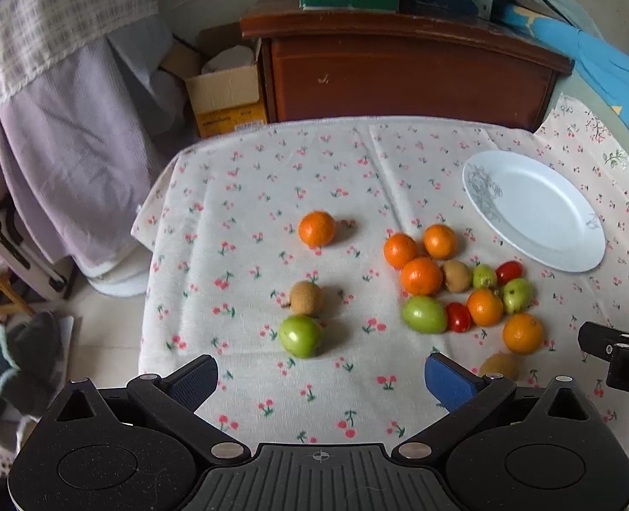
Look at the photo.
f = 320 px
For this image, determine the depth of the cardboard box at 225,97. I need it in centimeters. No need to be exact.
It's roughly 49 centimeters from the lens.
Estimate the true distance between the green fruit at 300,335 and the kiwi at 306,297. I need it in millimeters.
About 31 millimeters, straight-line.
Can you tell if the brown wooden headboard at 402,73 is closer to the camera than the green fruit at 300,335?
no
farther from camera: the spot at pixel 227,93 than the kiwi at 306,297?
yes
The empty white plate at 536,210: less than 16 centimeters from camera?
no
